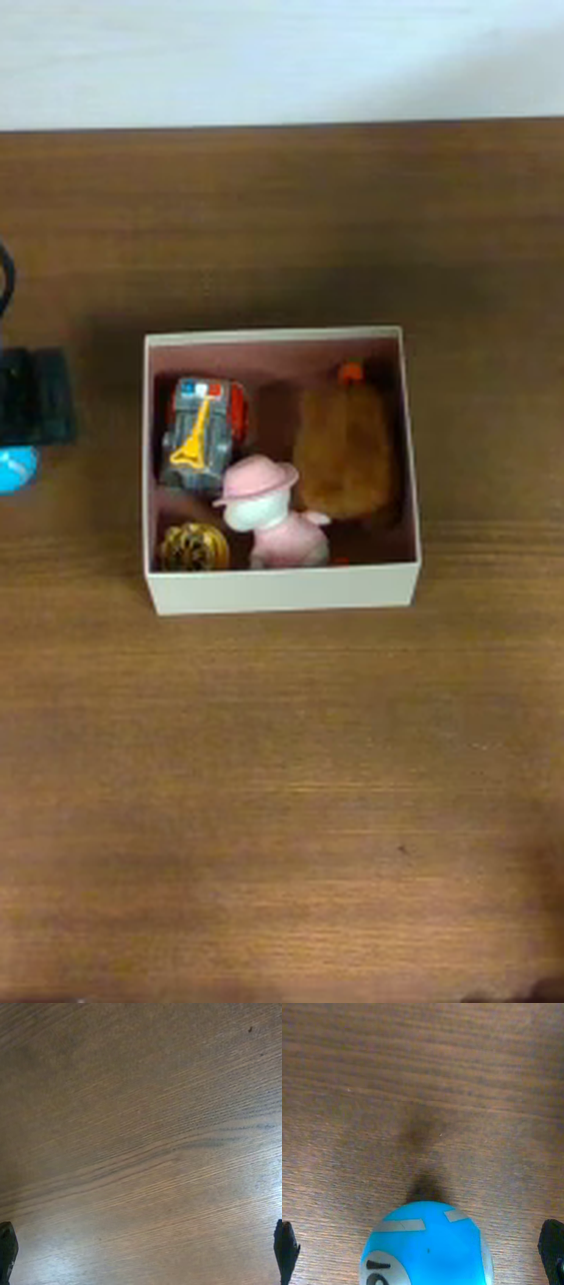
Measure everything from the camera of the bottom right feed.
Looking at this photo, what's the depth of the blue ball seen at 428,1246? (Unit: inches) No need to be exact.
4 in.

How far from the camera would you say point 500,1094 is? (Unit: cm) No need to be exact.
15 cm.

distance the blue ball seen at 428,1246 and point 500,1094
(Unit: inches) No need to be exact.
4 in.

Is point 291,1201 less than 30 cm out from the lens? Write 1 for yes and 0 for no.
1

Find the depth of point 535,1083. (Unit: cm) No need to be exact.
15 cm.

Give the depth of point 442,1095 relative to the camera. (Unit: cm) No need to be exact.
15 cm.

